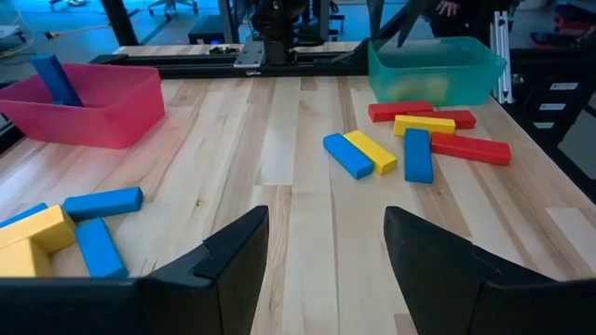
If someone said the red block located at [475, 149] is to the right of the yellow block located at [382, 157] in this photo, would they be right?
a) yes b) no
a
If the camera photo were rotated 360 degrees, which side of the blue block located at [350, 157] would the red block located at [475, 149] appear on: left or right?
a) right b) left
a
